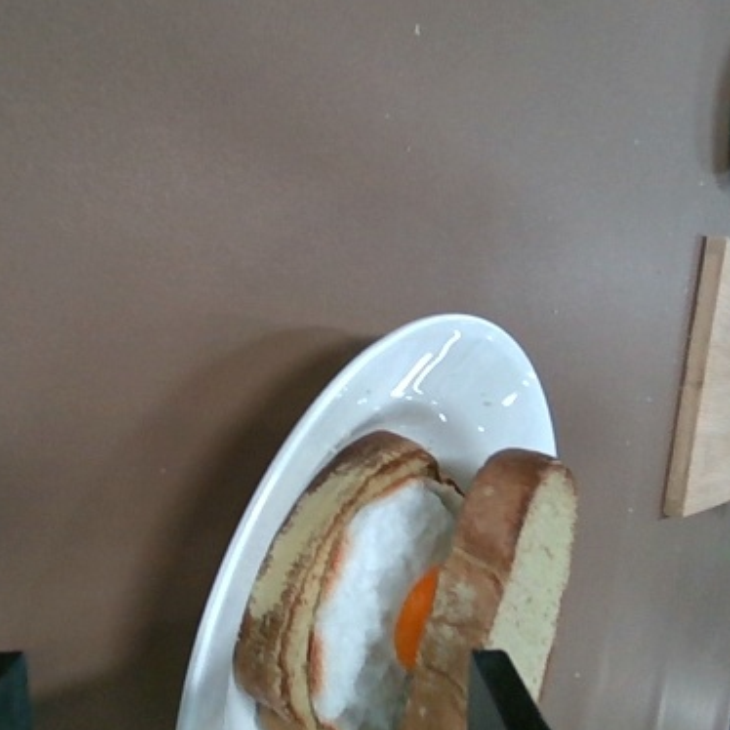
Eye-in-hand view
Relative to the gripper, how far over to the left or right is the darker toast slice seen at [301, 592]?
Around 1.1 centimetres right.
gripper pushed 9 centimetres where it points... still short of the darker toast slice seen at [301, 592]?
No
